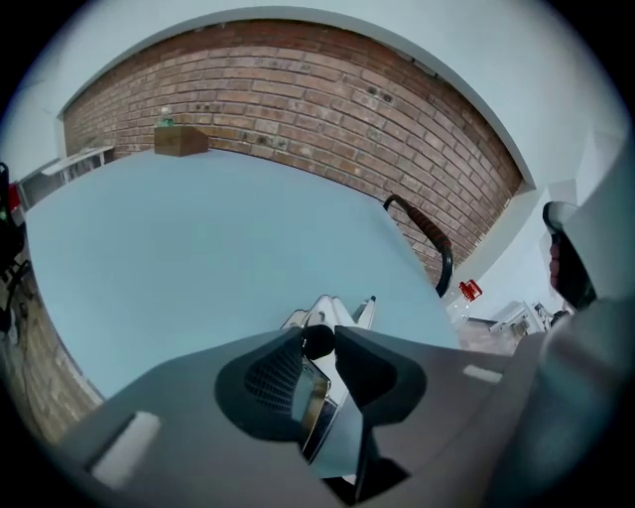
more distant: the point at (361, 215) or the point at (407, 306): point at (361, 215)
farther target (the point at (330, 266), the point at (375, 329)): point at (330, 266)
the point at (319, 149) observed depth (cm): 57
distance the point at (390, 224) to the point at (375, 329) (cm): 39
the point at (426, 335) camera distance (cm): 17
camera depth of the point at (390, 224) (cm): 46
the point at (361, 215) distance from the point at (319, 149) (cm): 39
